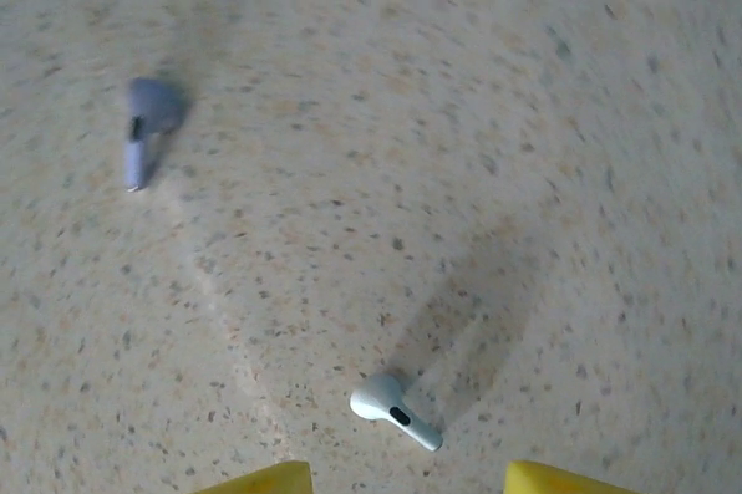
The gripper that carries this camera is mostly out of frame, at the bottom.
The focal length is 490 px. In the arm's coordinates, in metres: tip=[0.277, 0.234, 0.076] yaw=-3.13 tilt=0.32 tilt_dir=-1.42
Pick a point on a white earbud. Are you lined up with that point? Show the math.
White earbud: pixel (377, 397)
Spot straight below the gripper: (415, 381)
Error right in the picture ≈ -0.011 m
Error up in the picture ≈ -0.002 m
Picture right, in the arm's axes = (cos(yaw), sin(yaw)) = (cos(-3.13), sin(-3.13)) = (-1.000, -0.012)
Picture up, in the arm's axes = (-sin(yaw), cos(yaw)) = (0.012, -1.000)
Move = error right · picture right + error up · picture up = -0.011 · (-1.000, -0.012) + (-0.002) · (0.012, -1.000) = (0.011, 0.002) m
Target = tip + move = (0.277, 0.234) + (0.011, 0.002) = (0.288, 0.236) m
Length of the move = √(0.011² + 0.002²) = 0.011 m
Lined up (within 0.02 m)? 0.011 < 0.02, so yes
